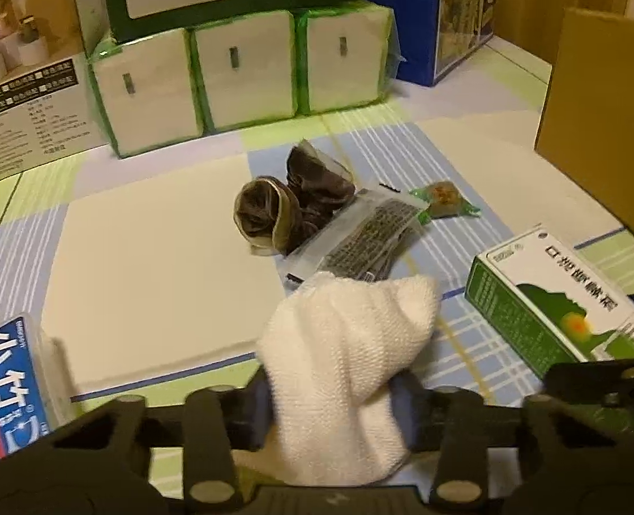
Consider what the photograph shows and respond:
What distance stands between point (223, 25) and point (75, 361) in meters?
0.25

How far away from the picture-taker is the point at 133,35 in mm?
265

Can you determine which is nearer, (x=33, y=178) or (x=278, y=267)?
(x=278, y=267)

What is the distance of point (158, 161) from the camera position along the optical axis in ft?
1.04

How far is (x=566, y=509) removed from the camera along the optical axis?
0.157 feet

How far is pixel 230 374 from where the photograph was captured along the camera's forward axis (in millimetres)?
189

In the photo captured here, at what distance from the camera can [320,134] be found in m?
0.34

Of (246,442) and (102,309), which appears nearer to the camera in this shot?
(246,442)

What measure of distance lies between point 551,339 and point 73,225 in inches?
11.95

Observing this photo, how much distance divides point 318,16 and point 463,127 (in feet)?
0.51

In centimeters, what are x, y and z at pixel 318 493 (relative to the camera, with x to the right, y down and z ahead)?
(0.0, 3.8, 6.0)

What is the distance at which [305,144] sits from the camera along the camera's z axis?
225 mm

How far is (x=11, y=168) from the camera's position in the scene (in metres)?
0.32

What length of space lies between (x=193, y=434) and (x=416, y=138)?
0.989 ft

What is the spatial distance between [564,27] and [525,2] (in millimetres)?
483

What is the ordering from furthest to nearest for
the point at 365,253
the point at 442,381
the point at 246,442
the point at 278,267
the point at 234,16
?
the point at 234,16 → the point at 278,267 → the point at 365,253 → the point at 442,381 → the point at 246,442

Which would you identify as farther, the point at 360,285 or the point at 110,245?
the point at 110,245

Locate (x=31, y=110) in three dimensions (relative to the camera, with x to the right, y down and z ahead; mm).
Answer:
(-251, -130, 292)

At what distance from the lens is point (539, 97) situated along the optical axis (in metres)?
0.40

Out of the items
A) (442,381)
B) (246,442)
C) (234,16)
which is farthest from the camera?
(234,16)

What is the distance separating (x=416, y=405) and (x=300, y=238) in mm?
130

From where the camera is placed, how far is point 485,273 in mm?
194

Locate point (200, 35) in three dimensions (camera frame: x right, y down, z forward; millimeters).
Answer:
(-90, -168, 280)
